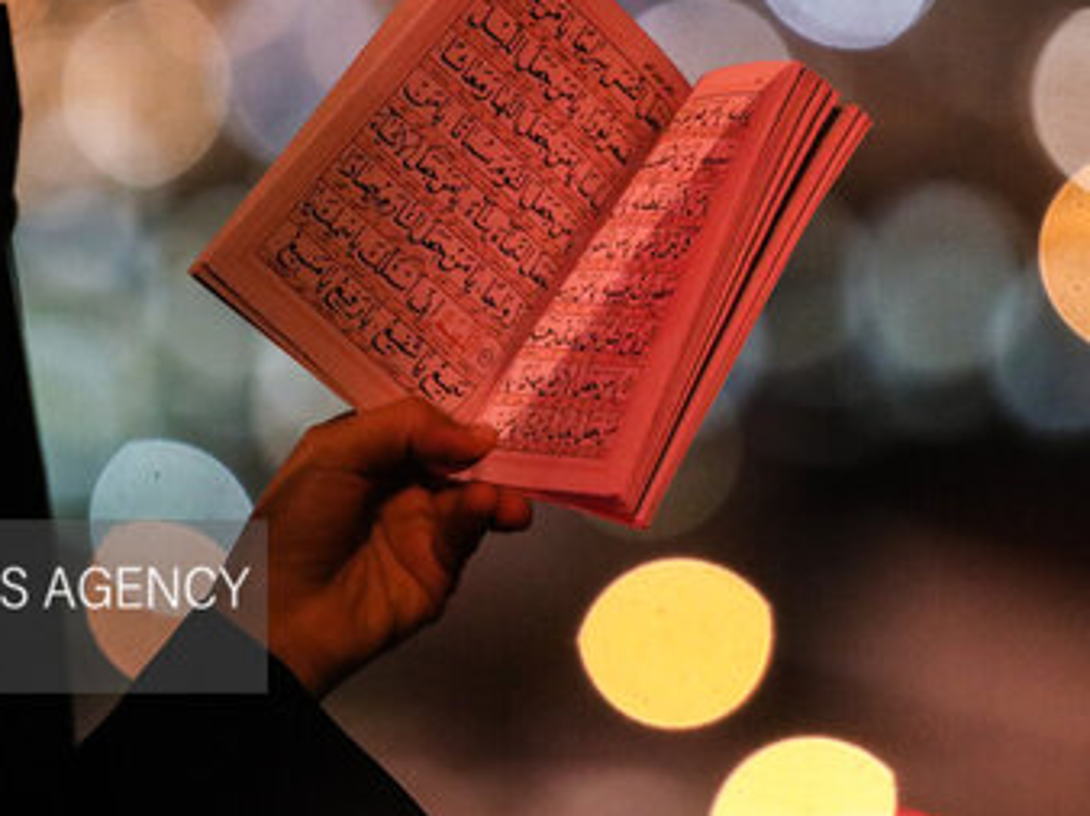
1. Need depth of the open book from the camera. Answer in centimeters. No need to be exact.
about 65 cm
